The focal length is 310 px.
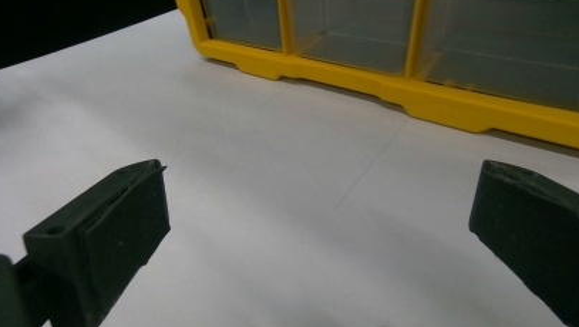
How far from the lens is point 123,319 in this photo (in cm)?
14.5

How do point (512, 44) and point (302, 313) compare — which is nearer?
point (302, 313)

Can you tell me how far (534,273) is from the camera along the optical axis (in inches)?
2.84

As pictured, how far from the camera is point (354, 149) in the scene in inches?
8.79

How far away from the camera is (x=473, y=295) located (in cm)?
13.8

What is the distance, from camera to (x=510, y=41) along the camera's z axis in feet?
0.617

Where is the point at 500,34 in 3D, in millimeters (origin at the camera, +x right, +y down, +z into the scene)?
(131, -80, 189)

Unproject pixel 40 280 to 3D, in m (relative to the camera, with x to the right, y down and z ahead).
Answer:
(-0.045, 0.021, 0.056)

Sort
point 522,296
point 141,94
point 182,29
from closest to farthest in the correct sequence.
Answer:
point 522,296, point 141,94, point 182,29

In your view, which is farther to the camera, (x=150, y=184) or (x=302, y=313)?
(x=302, y=313)

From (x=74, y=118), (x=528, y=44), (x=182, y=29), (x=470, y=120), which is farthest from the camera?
(x=182, y=29)

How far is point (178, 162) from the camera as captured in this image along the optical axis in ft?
0.759

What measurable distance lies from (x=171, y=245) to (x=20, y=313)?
0.131 metres

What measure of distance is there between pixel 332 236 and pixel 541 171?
14.0 centimetres

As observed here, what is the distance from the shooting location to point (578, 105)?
18.5 cm

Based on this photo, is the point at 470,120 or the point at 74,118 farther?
the point at 74,118

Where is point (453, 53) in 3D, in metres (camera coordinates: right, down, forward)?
(0.113, -0.076, 0.211)

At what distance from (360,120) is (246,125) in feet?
0.310

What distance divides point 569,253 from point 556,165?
0.170 metres

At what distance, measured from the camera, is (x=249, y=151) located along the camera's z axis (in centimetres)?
23.4

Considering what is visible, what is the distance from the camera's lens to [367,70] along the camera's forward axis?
0.259 meters

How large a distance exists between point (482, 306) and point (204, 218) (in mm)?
149

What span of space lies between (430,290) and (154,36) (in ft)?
1.630
